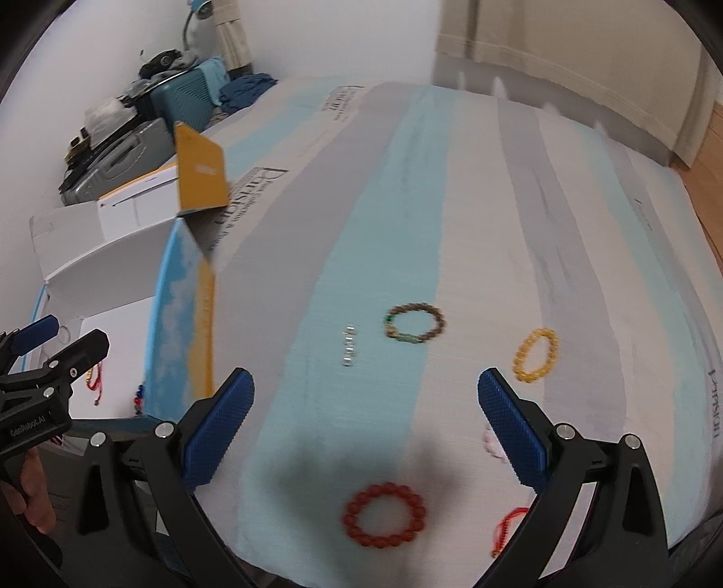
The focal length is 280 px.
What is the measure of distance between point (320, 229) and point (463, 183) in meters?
0.295

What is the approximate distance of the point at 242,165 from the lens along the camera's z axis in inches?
22.37

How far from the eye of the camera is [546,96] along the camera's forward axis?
2.379 ft

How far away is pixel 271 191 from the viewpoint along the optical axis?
0.484 meters

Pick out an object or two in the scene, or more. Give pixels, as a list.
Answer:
- red bracelet (384, 509)

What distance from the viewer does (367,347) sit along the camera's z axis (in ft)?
0.979

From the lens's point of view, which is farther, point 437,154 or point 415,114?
point 415,114

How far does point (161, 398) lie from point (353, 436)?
180 millimetres

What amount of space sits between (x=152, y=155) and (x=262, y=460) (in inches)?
40.05

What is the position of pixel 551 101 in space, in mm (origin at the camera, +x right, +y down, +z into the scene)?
(734, -778, 730)

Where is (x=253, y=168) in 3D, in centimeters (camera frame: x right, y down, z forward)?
(-26.4, -28.9, 55.1)

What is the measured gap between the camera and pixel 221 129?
747mm

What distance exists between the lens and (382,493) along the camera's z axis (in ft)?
0.701

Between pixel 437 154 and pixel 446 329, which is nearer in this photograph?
pixel 446 329

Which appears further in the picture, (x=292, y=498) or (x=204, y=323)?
(x=204, y=323)

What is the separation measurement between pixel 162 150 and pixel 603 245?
1.312m

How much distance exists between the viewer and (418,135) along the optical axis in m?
0.620

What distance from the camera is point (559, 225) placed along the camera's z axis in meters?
0.427
